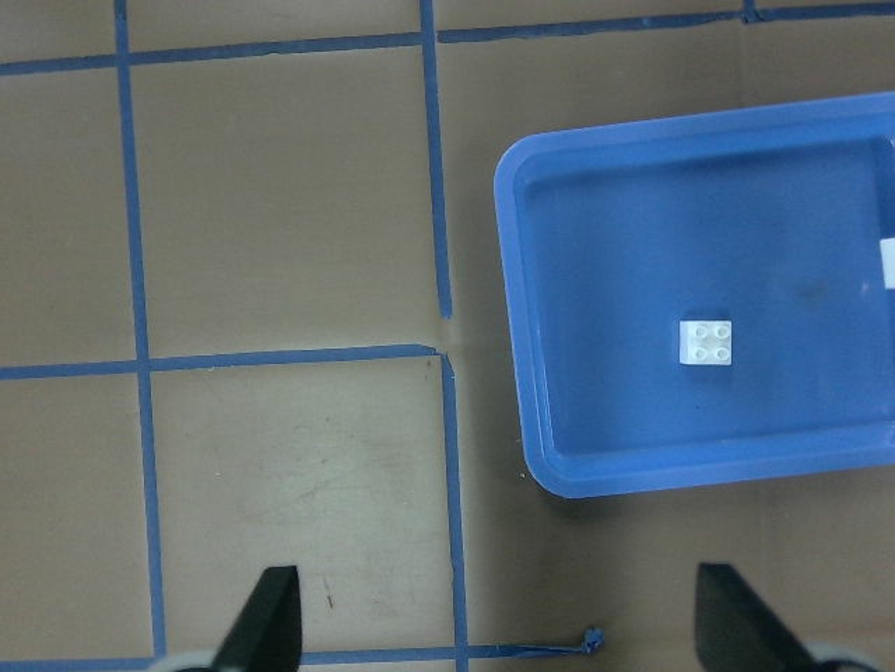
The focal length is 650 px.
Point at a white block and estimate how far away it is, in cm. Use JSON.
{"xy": [706, 339], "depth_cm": 48.2}
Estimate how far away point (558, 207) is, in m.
0.501
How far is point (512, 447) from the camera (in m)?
0.508
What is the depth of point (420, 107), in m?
0.505
